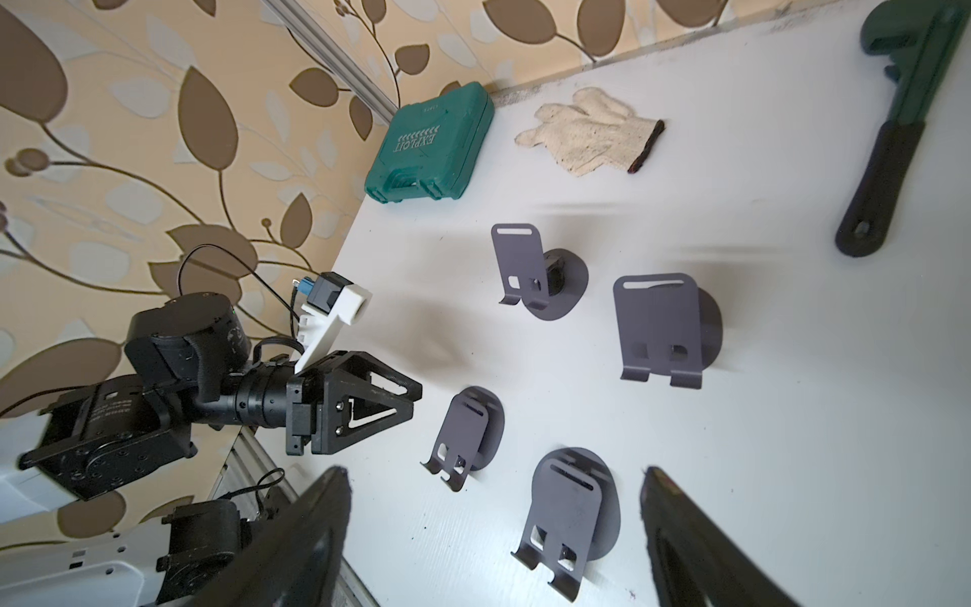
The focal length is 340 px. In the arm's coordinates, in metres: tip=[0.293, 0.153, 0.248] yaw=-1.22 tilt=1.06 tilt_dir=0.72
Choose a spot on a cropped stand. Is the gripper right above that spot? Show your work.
Cropped stand: pixel (544, 279)
Where the gripper would land: (659, 491)
Gap right in the image ≈ -0.061 m
Gap up in the image ≈ 0.174 m
Image right, in the arm's axes = (cos(yaw), sin(yaw)) = (cos(-1.22), sin(-1.22)) = (0.344, -0.939)
Image up, in the arm's axes = (-sin(yaw), cos(yaw)) = (0.939, 0.344)
Move = gap right × image right + gap up × image up = -0.061 × (0.344, -0.939) + 0.174 × (0.939, 0.344) = (0.142, 0.117) m
Target = tip + move = (0.293, 0.153) + (0.142, 0.117) = (0.435, 0.270) m
Distance to move = √(0.142² + 0.117²) = 0.184 m
Lined up (within 0.02 m)? 0.184 ≥ 0.02, so no
